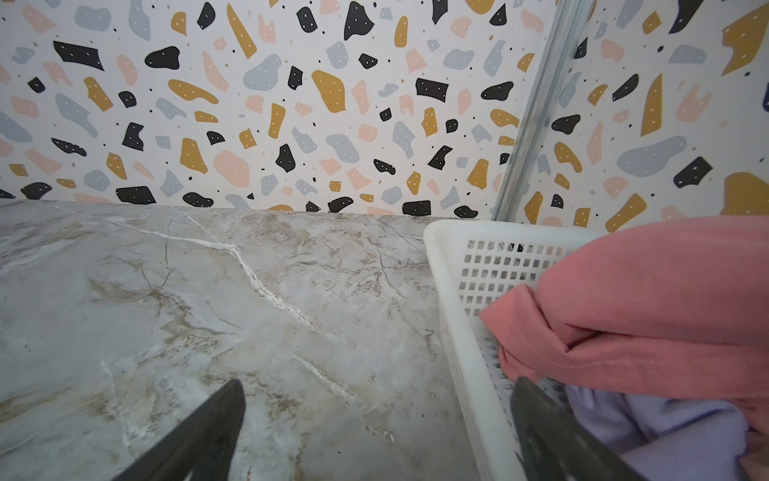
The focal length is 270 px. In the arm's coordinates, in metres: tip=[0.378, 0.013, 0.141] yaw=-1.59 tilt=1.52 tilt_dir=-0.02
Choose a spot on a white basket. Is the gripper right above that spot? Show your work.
White basket: at (484, 256)
Where the gripper would land: below the image
Error right in the image: about 0.109 m
Error up in the image: about 0.158 m
Image right, in the arm's axes = (cos(yaw), sin(yaw)) = (cos(-1.59), sin(-1.59)) = (-0.019, -1.000)
Image up, in the arm's axes = (-sin(yaw), cos(yaw)) = (1.000, -0.019)
Move = error right * image right + error up * image up = 0.109 * (-0.019, -1.000) + 0.158 * (1.000, -0.019) = (0.156, -0.112) m
New position = tip + move = (0.378, 0.013) + (0.156, -0.112) = (0.534, -0.099) m
Distance to move = sqrt(0.156^2 + (-0.112)^2) = 0.192 m
Lined up (within 0.02 m)? 0.192 >= 0.02, so no
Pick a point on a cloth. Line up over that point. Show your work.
Cloth: at (679, 439)
Where the gripper would land: below the image
Error right in the image: about 0.182 m
Error up in the image: about 0.022 m
Image right, in the arm's axes = (cos(yaw), sin(yaw)) = (cos(-1.59), sin(-1.59)) = (-0.019, -1.000)
Image up, in the arm's axes = (-sin(yaw), cos(yaw)) = (1.000, -0.019)
Move = error right * image right + error up * image up = 0.182 * (-0.019, -1.000) + 0.022 * (1.000, -0.019) = (0.019, -0.182) m
New position = tip + move = (0.378, 0.013) + (0.019, -0.182) = (0.397, -0.169) m
Distance to move = sqrt(0.019^2 + (-0.182)^2) = 0.183 m
Lined up before the move (within 0.02 m)? 0.183 >= 0.02, so no
